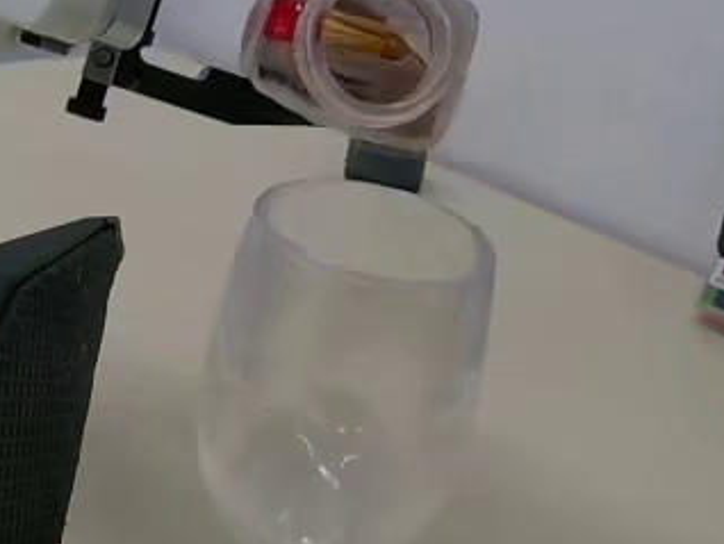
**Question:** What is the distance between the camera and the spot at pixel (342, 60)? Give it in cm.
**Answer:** 21.6

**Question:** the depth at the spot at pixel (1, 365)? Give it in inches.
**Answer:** 2.7

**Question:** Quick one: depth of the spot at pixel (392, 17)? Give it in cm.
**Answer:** 21.1

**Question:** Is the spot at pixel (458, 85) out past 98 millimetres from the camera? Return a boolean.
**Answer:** True

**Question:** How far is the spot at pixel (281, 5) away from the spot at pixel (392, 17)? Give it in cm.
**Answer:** 2.9

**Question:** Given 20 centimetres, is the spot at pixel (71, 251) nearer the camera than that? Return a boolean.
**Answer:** True

